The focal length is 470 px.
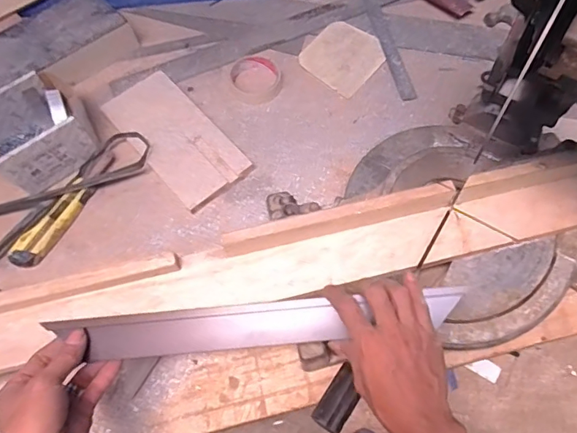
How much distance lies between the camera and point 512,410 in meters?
1.266

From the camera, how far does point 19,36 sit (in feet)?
2.602

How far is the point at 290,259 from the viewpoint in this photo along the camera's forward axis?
1.900 feet

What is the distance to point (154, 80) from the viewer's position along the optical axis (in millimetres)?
792

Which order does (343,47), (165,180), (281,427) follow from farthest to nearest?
(281,427) → (343,47) → (165,180)

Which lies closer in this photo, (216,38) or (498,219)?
(498,219)

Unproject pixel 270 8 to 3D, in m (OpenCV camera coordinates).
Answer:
(-0.031, -0.385, 0.880)

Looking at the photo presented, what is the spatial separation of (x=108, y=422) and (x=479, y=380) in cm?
104.9

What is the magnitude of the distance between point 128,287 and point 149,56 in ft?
1.485

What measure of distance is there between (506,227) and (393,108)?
30.1 cm

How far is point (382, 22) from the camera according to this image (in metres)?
0.844

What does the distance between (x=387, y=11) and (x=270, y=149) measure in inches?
14.00

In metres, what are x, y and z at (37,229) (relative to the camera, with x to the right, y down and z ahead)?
(-0.347, 0.017, 0.706)

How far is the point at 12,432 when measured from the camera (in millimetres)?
438

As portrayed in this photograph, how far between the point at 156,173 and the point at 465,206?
0.453 meters

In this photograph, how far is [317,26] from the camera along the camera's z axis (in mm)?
852

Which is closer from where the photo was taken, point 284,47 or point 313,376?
point 313,376

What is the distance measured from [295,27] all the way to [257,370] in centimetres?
59.1

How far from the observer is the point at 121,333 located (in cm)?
52.2

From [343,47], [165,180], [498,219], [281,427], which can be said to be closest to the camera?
[498,219]

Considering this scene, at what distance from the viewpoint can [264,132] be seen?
0.775m

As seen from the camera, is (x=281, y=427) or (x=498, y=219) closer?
(x=498, y=219)

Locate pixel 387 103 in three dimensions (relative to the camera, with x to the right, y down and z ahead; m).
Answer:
(0.167, -0.189, 0.774)
